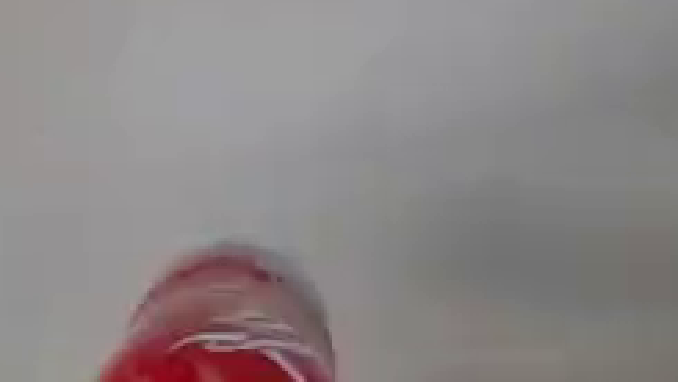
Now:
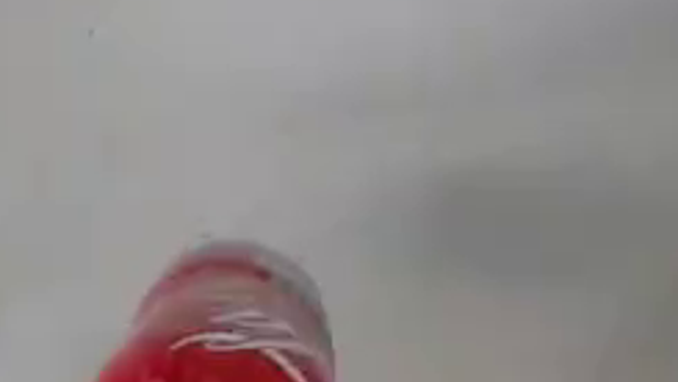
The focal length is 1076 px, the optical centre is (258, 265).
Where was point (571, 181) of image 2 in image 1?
[475, 284]
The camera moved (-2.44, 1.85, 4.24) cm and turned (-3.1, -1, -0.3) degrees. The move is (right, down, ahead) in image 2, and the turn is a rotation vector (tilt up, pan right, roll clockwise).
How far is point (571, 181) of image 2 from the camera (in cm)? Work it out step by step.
Same point in image 1: (475, 284)
Lens distortion: small
Corrected for the turn = (475, 284) rotated by (3.1, 1, 0.3) degrees = (495, 227)
Shift in x = 495 - 571 = -76 px
Pixels from centre = 495 - 258 = 237 px
Depth = (focal length * move right - pixels from centre * move ahead) / shift = (1076 * (-2.44) - 237 * 4.24) / (-76) = (-2625.44 - 1004.88) / (-76) = -3630.32 / (-76) = 47.8 cm
